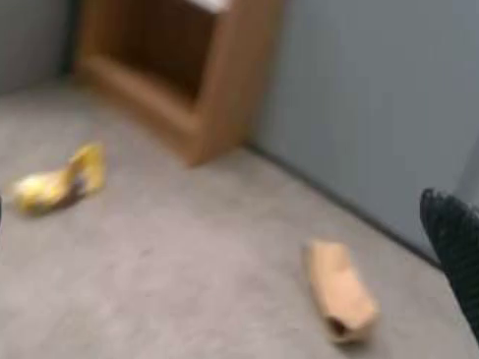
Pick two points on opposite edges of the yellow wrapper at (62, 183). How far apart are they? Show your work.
Physical span ≈ 18.1 cm
Opposite edges: (17, 208), (104, 160)
Span in the image = √((104 − 17)² + (208 − 160)²) = 99 px
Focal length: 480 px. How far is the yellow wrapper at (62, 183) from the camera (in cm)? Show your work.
Distance from the camera = focal length × physical span / span in the image = 480 × 18.1 / 99 = 87.8 cm
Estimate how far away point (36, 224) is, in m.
0.747
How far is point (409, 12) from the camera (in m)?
1.084
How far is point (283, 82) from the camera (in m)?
1.269
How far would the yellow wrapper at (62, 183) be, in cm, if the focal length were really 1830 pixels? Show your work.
Distance from the camera = focal length × physical span / span in the image = 1830 × 18.1 / 99 = 334.6 cm
